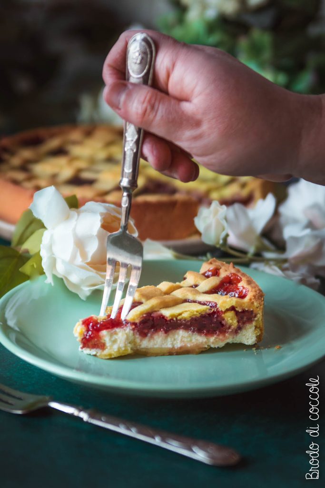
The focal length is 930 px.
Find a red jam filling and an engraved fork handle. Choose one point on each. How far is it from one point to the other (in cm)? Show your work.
Red jam filling: at (164, 325), depth ≈ 53.0 cm
Engraved fork handle: at (132, 131), depth ≈ 49.8 cm
Offset in the image plane ≈ 10.8 cm
Depth offset = 53.0 − 49.8 = 3.2 cm
Distance = √(offset in the image plane² + depth offset²) = √(10.8² + 3.2²) = 11.3 cm
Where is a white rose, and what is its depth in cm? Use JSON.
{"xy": [75, 240], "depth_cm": 55.6}
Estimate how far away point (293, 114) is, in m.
0.494
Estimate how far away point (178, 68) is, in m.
0.478
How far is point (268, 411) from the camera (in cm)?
47.8
